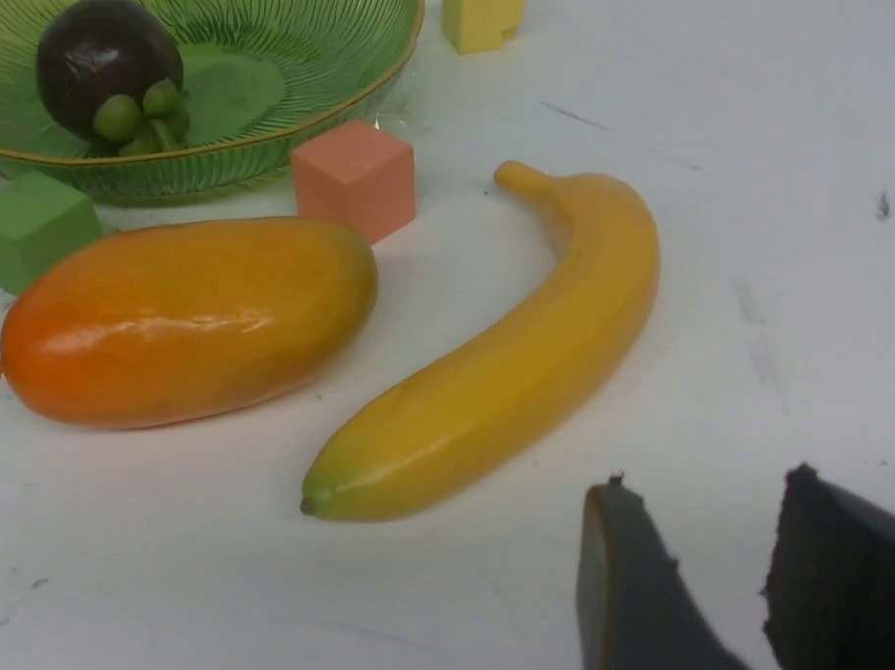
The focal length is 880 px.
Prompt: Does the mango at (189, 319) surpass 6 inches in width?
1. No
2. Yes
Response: 1.

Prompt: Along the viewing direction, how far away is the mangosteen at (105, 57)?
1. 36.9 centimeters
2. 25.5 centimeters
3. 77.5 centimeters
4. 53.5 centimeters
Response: 1.

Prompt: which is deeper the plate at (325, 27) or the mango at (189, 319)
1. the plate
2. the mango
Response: 1.

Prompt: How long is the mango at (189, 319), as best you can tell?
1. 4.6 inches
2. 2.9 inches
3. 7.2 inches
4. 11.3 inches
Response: 1.

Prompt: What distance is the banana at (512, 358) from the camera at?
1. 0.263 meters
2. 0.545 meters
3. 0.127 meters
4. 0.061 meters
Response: 1.

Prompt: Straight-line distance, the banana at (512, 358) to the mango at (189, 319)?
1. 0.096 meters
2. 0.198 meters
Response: 1.

